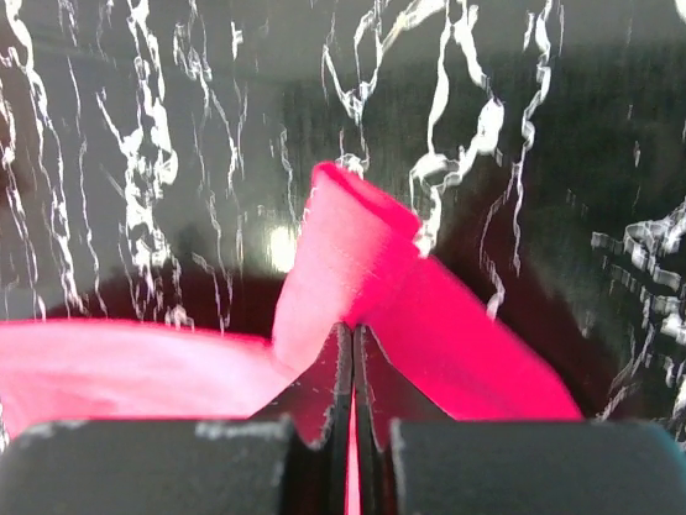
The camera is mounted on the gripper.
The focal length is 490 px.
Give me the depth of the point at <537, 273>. 22.7 centimeters.
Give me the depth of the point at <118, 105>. 34.7 centimeters.
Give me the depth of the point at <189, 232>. 33.6 centimeters.
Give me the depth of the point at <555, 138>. 21.2 centimeters.
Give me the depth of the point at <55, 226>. 41.3 centimeters.
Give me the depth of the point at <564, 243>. 21.9 centimeters.
